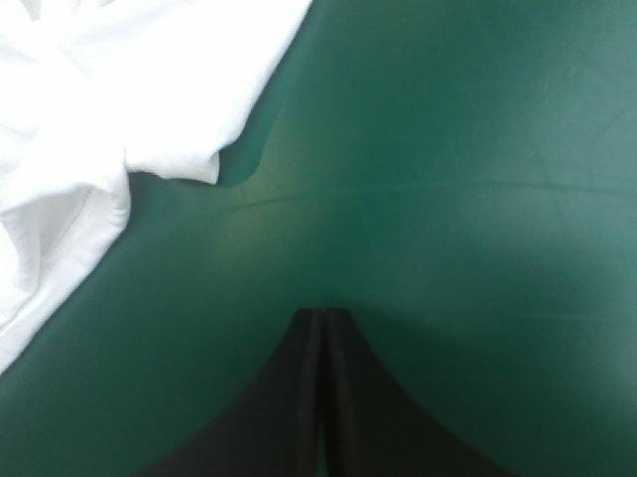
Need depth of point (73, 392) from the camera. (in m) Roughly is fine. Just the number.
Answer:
0.16
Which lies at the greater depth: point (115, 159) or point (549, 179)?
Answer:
point (115, 159)
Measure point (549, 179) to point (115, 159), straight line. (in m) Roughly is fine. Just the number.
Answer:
0.12
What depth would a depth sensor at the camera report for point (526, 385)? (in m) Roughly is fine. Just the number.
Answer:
0.11
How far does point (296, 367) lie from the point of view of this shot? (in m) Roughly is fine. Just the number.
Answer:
0.09
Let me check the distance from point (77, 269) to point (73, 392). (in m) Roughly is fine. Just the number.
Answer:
0.04
